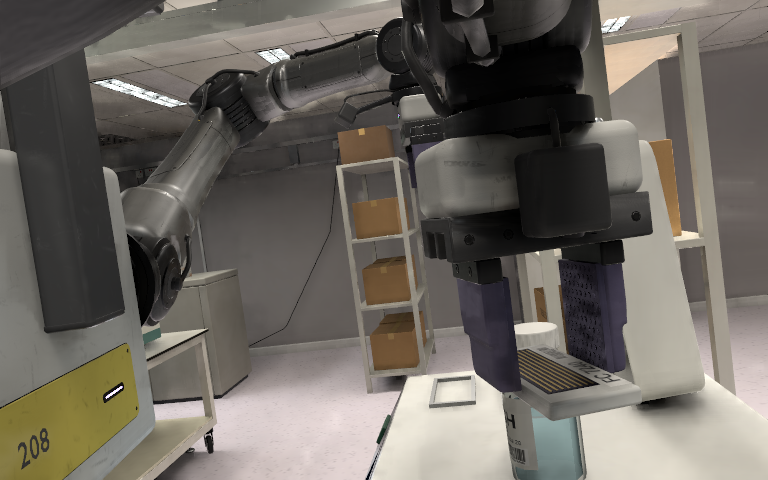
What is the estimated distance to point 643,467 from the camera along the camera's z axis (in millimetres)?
513

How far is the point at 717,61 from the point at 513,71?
6.812 metres

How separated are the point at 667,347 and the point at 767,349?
487.1 centimetres

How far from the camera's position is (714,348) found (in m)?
1.754

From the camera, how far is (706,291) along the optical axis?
1760 mm

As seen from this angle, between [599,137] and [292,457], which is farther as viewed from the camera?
[292,457]

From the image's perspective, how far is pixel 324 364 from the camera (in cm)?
605.8

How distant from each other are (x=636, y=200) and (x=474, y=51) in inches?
4.37

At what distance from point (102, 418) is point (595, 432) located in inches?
18.03

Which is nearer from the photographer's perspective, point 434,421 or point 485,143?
point 485,143

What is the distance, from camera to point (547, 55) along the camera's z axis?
0.871ft

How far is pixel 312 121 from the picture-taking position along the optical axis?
6.611m

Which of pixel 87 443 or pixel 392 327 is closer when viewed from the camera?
pixel 87 443

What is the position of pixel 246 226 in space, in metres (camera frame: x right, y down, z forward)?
(-1.558, -0.153, 6.798)

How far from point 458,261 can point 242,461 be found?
3.921m

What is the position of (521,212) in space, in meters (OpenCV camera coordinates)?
(0.059, -0.012, 0.257)

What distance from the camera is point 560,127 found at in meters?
0.261

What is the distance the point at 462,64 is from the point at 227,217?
679.7 centimetres

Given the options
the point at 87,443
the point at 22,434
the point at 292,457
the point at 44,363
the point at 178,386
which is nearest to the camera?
the point at 22,434

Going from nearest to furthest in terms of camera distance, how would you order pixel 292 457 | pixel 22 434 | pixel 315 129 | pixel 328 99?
1. pixel 22 434
2. pixel 292 457
3. pixel 328 99
4. pixel 315 129

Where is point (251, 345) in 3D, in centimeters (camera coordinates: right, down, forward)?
(-139.8, 111.3, 633.1)

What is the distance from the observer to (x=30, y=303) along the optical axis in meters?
0.422

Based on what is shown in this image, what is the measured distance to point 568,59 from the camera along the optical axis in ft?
0.861
